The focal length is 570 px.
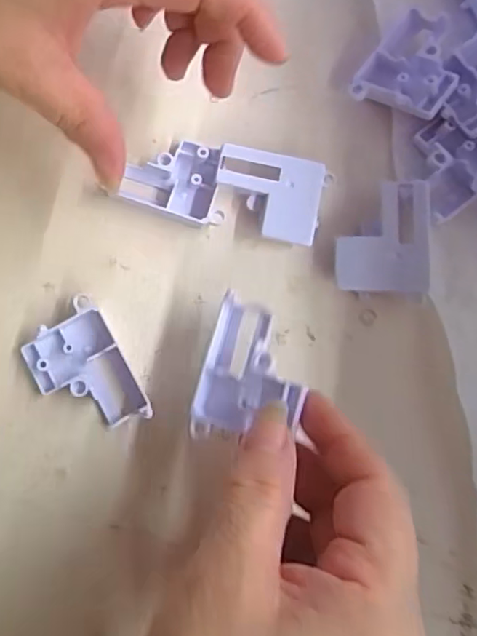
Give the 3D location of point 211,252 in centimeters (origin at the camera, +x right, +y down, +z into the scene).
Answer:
(-1.3, -2.9, 24.5)

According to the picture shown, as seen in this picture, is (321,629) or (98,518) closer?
(321,629)

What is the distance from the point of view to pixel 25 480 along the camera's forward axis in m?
0.224

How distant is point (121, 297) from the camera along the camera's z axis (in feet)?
0.779

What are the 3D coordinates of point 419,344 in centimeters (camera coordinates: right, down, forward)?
(7.0, 0.8, 25.1)

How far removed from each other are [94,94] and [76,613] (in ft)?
0.629

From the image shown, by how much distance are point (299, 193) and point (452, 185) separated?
6.9cm

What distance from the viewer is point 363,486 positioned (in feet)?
0.616

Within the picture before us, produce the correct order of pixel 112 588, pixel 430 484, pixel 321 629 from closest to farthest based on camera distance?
pixel 321 629 → pixel 112 588 → pixel 430 484

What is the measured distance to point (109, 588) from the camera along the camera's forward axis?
0.228 meters

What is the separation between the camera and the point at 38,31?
167 mm

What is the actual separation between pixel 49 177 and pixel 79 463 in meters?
0.121

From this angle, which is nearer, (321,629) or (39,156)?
(321,629)

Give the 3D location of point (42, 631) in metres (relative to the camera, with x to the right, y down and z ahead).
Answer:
(-0.075, 0.114, 0.222)

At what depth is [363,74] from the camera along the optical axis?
0.254 metres

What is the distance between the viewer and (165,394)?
239 mm

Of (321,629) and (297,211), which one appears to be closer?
(321,629)

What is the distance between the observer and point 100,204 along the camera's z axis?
0.780ft

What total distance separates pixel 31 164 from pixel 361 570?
19.3 centimetres

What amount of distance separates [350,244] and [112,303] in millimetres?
101

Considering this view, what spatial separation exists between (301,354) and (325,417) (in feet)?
0.141

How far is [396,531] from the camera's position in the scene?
17.8cm

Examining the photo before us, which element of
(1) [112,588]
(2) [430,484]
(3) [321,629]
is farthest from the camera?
(2) [430,484]
